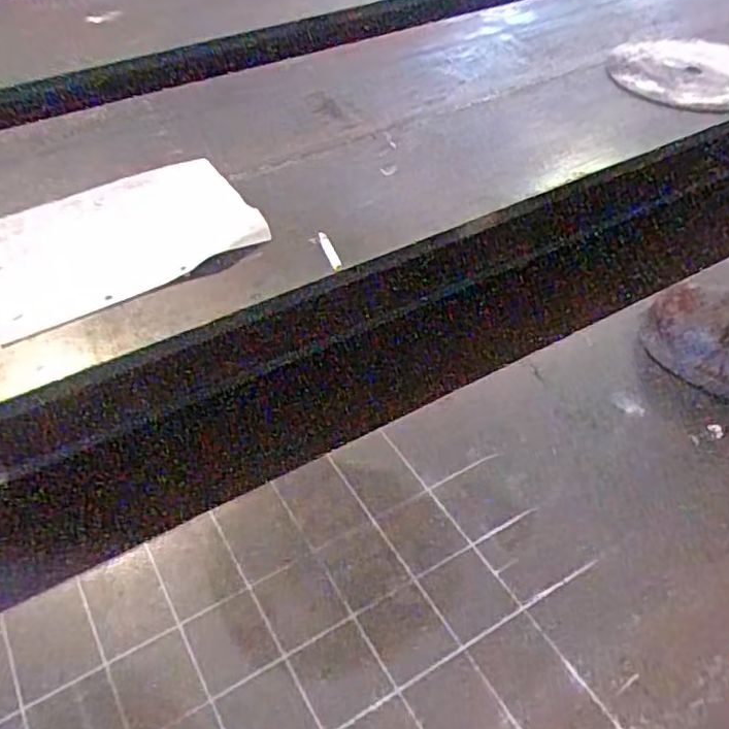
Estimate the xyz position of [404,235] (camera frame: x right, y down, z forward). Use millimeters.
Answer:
(54, -173, 911)

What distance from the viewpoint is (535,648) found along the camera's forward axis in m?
0.438

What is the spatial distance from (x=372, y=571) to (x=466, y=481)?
104 mm

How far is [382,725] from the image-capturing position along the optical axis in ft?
1.337

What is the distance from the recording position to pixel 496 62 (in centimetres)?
105.7

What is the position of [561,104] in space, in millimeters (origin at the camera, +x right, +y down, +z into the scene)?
(281, -371, 970)

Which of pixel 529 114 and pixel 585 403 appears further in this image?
pixel 529 114

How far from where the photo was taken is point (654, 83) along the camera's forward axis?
102.0 cm

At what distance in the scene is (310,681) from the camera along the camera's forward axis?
0.426 metres

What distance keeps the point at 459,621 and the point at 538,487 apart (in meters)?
0.126

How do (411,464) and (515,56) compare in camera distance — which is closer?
(411,464)

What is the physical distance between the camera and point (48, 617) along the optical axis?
45.7 centimetres

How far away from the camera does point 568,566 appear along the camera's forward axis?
475mm

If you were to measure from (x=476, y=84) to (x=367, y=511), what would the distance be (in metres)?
0.745

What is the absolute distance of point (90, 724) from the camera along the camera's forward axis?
1.335 feet

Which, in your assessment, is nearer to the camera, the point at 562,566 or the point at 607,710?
the point at 607,710

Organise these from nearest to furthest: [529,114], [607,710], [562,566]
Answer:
[607,710] → [562,566] → [529,114]

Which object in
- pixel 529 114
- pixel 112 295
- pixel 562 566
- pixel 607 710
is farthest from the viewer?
pixel 529 114

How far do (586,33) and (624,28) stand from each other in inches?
2.73

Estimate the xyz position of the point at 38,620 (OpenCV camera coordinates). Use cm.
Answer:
(-21.5, 16.9, 45.4)

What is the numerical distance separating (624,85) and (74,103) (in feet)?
2.663

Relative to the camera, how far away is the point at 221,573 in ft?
1.548

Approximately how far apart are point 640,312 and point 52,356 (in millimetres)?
549
